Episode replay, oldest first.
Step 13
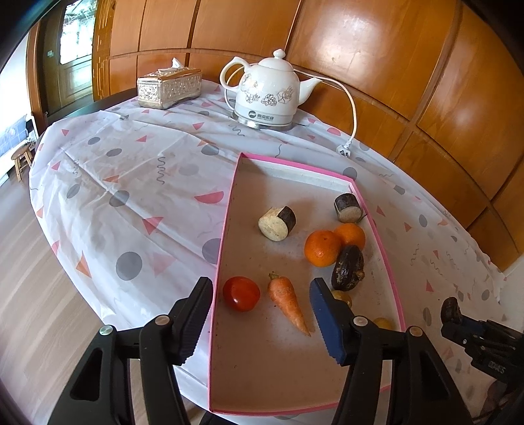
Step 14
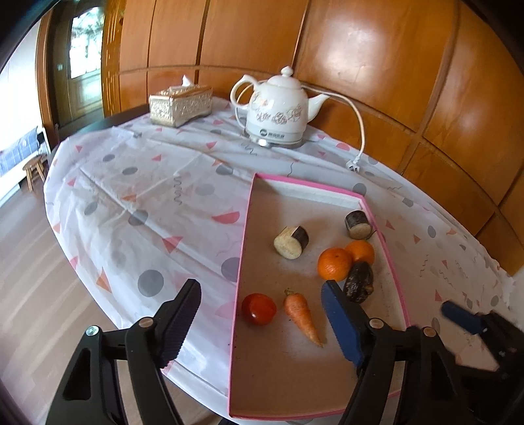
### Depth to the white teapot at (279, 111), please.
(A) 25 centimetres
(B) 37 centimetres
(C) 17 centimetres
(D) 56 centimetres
(B)

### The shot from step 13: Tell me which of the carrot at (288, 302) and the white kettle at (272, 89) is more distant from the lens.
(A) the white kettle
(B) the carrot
(A)

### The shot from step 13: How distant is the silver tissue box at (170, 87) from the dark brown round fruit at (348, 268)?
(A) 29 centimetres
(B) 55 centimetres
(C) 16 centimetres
(B)

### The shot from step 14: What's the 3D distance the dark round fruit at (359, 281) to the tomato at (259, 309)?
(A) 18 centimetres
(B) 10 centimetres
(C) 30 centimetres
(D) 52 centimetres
(B)

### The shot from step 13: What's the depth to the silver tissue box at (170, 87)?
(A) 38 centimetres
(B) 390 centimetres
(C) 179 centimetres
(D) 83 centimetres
(A)

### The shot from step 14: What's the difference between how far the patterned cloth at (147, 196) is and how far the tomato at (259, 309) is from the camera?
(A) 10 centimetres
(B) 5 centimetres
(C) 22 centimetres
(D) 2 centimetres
(A)

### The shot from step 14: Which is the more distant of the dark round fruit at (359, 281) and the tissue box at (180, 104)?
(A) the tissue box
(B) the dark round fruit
(A)

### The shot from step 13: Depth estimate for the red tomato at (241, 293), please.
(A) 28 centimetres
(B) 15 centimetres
(B)

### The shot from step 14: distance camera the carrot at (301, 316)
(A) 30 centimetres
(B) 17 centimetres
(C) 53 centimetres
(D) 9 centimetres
(B)

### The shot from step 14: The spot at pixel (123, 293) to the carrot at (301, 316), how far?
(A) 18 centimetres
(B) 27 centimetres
(A)

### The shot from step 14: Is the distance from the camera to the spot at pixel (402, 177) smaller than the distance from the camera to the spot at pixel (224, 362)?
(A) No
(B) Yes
(A)

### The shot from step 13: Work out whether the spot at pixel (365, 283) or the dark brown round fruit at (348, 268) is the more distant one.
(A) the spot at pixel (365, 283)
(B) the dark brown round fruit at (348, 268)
(A)

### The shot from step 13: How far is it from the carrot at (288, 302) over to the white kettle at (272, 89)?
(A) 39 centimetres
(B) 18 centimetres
(A)

